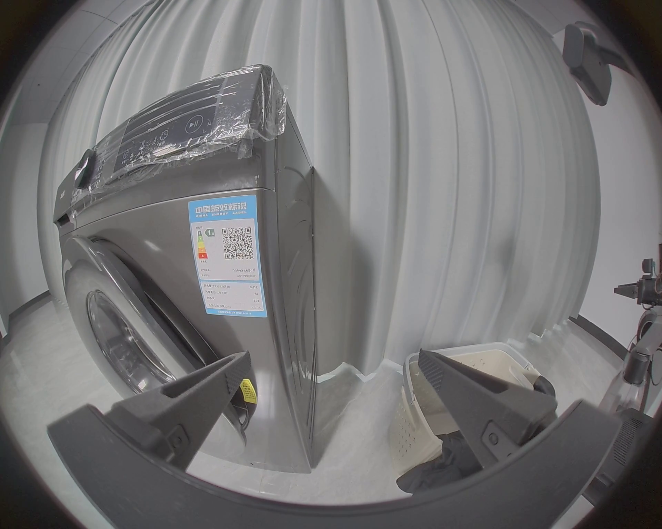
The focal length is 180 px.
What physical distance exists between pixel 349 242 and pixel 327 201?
0.16 metres

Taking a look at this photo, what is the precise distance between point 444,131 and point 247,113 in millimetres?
651

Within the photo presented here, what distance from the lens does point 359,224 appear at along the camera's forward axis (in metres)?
0.60

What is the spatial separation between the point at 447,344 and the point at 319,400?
61.8cm

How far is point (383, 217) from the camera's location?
0.53m

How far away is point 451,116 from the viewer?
415 mm

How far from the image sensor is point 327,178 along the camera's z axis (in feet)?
1.66

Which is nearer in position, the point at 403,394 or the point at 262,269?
the point at 262,269

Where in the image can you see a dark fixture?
(585, 58)

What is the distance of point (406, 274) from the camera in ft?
2.19

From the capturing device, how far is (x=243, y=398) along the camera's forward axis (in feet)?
0.65

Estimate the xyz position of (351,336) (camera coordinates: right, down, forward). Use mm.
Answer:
(92, 312, 736)

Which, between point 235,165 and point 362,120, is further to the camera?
point 362,120

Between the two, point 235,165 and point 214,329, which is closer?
point 235,165

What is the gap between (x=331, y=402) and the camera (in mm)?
608

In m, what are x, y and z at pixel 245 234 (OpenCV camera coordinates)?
(-0.069, -0.025, 0.138)

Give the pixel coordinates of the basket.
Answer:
[494, 362]

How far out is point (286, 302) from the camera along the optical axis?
0.630 ft

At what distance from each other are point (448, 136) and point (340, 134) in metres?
0.36
